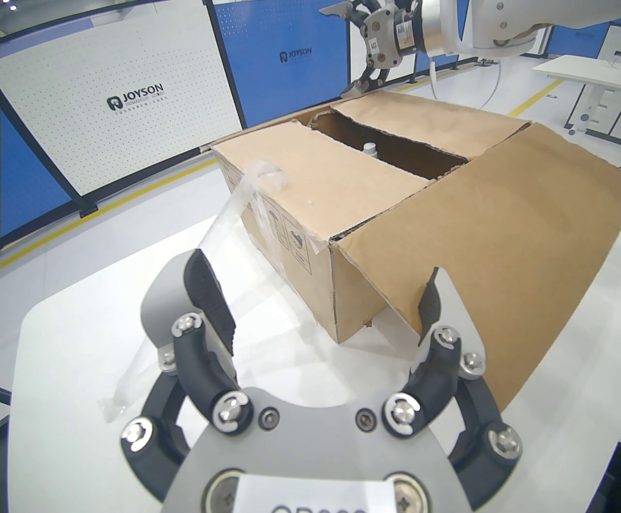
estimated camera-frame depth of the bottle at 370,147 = 32.3 cm
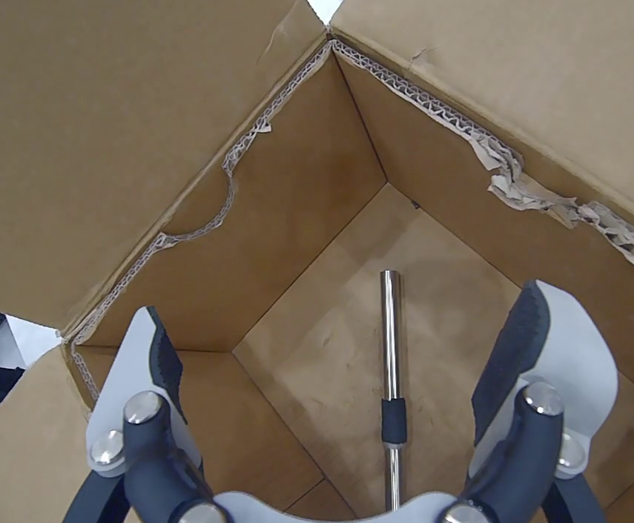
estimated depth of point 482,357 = 26.1 cm
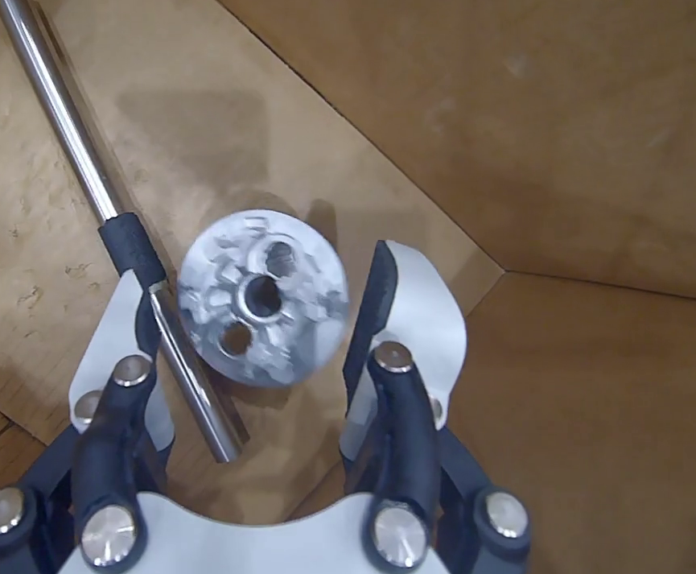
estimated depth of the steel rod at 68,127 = 14.3 cm
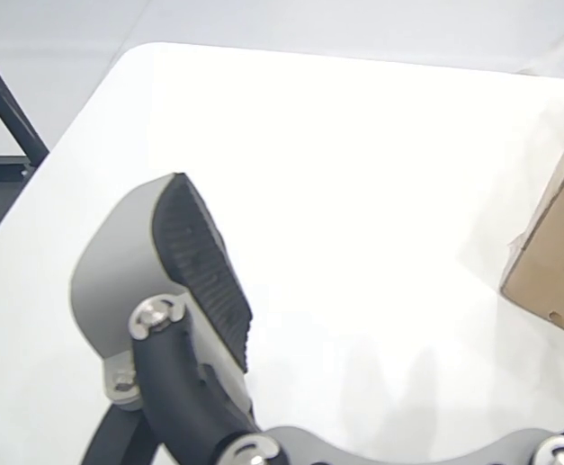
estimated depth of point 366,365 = 26.2 cm
